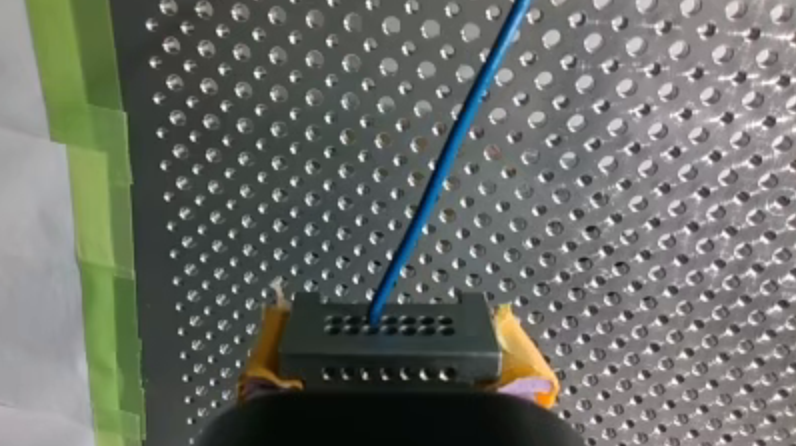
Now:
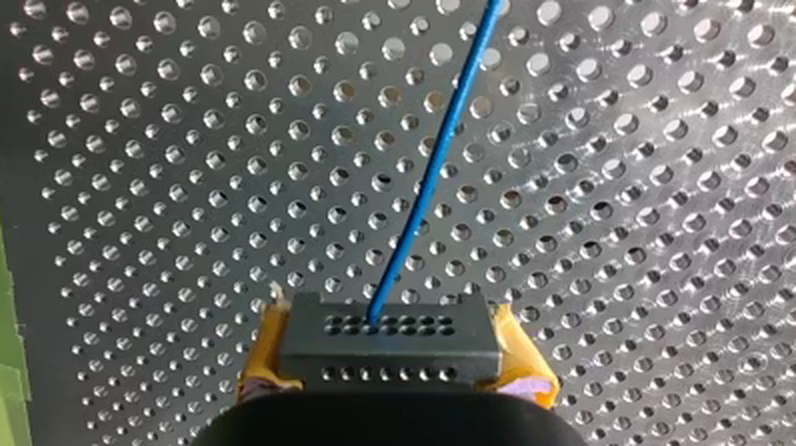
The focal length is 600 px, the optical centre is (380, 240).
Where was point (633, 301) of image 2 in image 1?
[655, 309]
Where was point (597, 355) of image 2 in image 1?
[628, 353]
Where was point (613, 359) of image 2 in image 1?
[642, 356]
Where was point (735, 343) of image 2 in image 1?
[742, 344]
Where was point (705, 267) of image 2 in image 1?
[714, 281]
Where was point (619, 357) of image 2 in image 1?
[646, 355]
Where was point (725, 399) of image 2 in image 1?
[735, 387]
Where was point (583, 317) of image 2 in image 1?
[616, 323]
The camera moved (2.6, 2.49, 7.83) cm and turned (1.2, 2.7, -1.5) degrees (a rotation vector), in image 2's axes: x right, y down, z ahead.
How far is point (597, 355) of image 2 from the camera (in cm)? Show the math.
Same point in image 1: (628, 353)
Lens distortion: small
With the camera's turn undone = (628, 353) rotated by (-1.2, -2.7, 1.5) degrees = (593, 370)
Parallax in y = 370 - 355 = 15 px
Pixels from centre = 370 - 240 = 130 px
Depth = (focal length * move down - pixels from centre * move ahead) / parallax = (600 * 2.49 - 130 * 7.83) / 15 = (1494 - 1017.9) / 15 = 476.1 / 15 = 31.7 cm
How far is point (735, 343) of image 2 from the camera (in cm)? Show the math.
Same point in image 1: (742, 344)
Lens distortion: small
With the camera's turn undone = (742, 344) rotated by (-1.2, -2.7, 1.5) degrees = (703, 363)
Parallax in x = 703 - 735 = -32 px
Pixels from centre = 703 - 380 = 323 px
Depth = (focal length * move right - pixels from centre * move ahead) / parallax = (600 * 2.6 - 323 * 7.83) / (-32) = (1560 - 2529.09) / (-32) = -969.09 / (-32) = 30.3 cm
